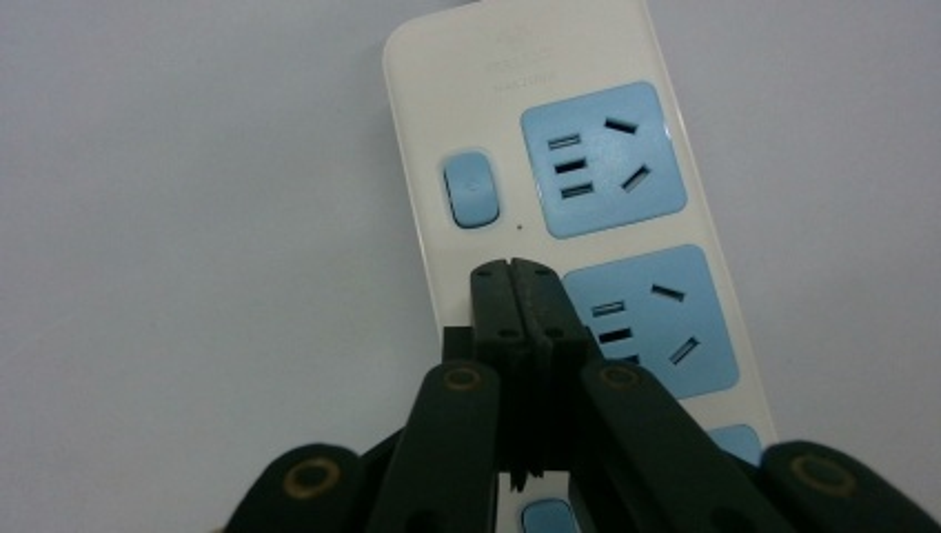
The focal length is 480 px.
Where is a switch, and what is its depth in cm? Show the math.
Pixel: (469, 189)
Endpoints: (464, 152), (478, 226)
Size in the image = √((478 − 464)² + (226 − 152)²) = 75 px
Real size ≈ 1.9 cm
Depth = focal length × real size / size in the image = 480 × 1.9 / 75 = 12.2 cm
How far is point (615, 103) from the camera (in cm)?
11.8
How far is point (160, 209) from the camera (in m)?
0.157
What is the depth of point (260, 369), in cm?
14.7
